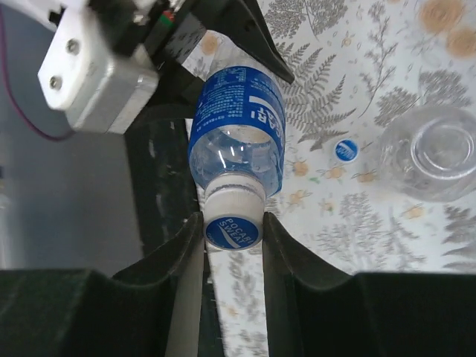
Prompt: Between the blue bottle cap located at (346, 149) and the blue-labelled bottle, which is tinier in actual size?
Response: the blue bottle cap

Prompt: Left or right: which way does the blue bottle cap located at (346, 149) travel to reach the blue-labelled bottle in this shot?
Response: left

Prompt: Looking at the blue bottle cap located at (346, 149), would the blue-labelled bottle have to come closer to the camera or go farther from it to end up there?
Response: farther

